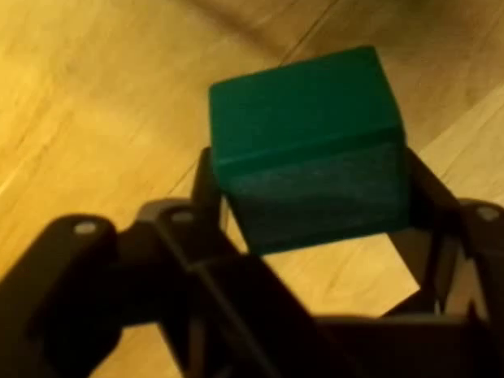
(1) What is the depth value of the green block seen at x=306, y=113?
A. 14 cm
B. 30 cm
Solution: A
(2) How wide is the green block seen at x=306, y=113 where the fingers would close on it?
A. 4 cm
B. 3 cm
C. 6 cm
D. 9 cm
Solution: A
